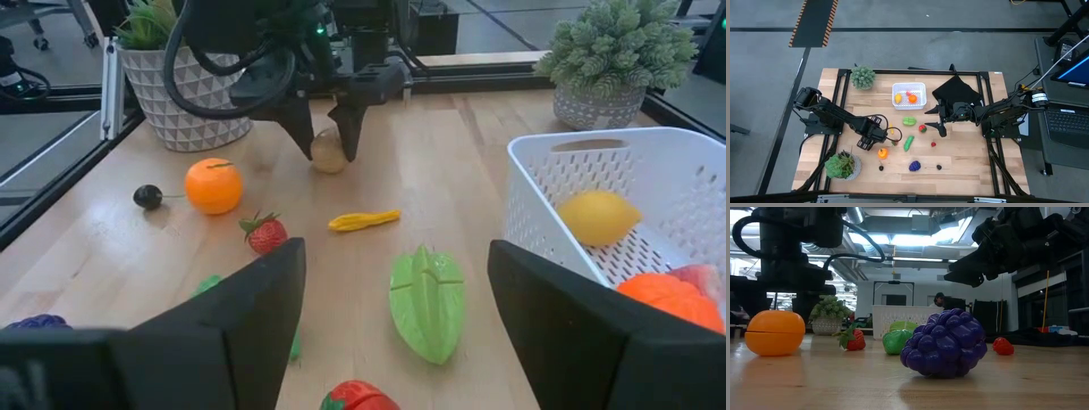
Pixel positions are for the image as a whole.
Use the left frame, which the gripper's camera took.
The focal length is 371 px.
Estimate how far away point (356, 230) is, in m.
0.34
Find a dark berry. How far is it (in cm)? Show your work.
Location: (147, 196)
Edges: (135, 190), (159, 202)
Size in pixels = sqrt((159 - 135)^2 + (202 - 190)^2) = 27 px
Actual size ≈ 2.5 cm
Distance from the camera = focal length * actual size / size in pixels = 371 * 2.5 / 27 = 34.4 cm
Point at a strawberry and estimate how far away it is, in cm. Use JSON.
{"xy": [265, 233], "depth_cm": 30.1}
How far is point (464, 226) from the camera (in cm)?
33.4
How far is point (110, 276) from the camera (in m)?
0.31
